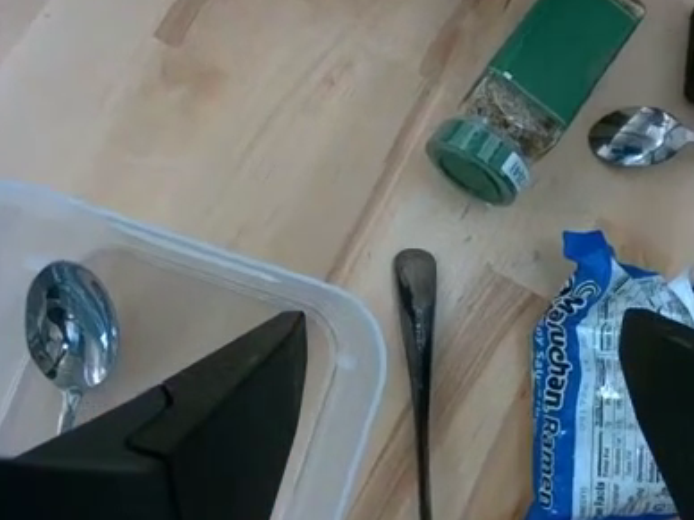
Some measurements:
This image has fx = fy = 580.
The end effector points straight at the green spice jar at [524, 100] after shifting 3.4 centimetres to the right and 2.5 centimetres up.
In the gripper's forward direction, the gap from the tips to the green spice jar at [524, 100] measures 14.1 centimetres.
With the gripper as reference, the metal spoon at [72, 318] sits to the left.
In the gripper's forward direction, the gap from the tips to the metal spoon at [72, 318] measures 8.7 centimetres.
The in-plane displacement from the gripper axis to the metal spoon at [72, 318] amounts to 13.3 centimetres to the left and 4.5 centimetres down.
